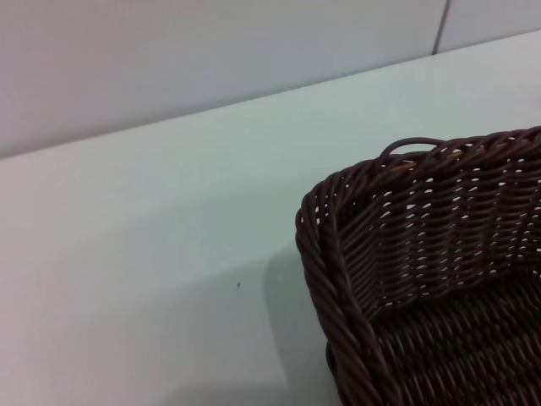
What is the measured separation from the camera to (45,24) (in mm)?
430

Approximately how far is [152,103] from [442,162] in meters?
0.314

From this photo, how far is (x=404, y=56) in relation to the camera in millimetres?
597

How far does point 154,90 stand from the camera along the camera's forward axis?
20.32 inches

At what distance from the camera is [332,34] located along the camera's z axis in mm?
538

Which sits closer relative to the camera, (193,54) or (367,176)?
(367,176)

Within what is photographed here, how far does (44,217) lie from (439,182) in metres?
0.332

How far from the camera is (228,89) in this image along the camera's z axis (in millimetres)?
546

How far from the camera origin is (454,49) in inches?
24.01

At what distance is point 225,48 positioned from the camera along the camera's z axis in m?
0.506

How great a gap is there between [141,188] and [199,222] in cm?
7.1

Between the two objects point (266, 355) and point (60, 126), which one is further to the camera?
point (60, 126)

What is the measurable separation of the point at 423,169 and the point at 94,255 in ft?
0.887

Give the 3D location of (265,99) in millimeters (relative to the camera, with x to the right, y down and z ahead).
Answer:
(0, -115, 559)

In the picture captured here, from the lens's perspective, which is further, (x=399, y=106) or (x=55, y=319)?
(x=399, y=106)

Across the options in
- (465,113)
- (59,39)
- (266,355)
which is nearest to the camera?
(266,355)

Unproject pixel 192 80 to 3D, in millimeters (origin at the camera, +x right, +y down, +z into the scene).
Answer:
(-73, -126, 522)

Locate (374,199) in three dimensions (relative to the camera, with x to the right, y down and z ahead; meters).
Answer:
(0.067, -0.004, 0.315)

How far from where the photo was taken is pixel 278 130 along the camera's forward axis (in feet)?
1.716

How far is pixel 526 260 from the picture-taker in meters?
0.403

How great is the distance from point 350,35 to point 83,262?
351 mm

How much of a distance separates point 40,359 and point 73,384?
34 millimetres

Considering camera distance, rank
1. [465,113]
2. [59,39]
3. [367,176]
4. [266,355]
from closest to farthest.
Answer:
[367,176], [266,355], [59,39], [465,113]
